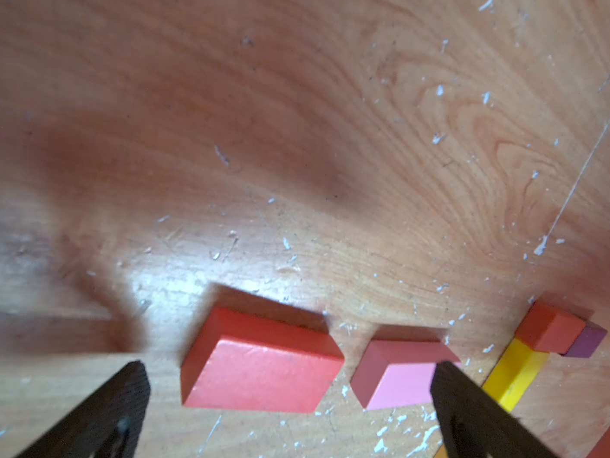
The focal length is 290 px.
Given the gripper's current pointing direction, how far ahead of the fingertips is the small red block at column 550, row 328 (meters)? I'd say 0.083 m.
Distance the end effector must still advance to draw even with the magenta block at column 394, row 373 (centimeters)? Estimated 3.0 cm.
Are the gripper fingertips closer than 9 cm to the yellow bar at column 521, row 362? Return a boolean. false
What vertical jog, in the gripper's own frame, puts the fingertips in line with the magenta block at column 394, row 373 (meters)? The up/down offset of the magenta block at column 394, row 373 from the tool axis, in the tool frame, is 0.041 m down.
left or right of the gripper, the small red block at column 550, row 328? Hmm, right.
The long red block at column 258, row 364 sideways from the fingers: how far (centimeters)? Approximately 1.1 cm to the left.
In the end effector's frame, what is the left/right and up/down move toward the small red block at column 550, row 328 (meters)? The gripper should go 0.181 m to the right and 0.071 m down.
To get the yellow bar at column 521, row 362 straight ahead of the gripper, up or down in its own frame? To aim directly at the yellow bar at column 521, row 362, the end effector must shift, in its own frame, down.
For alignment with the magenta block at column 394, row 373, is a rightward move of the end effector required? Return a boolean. true
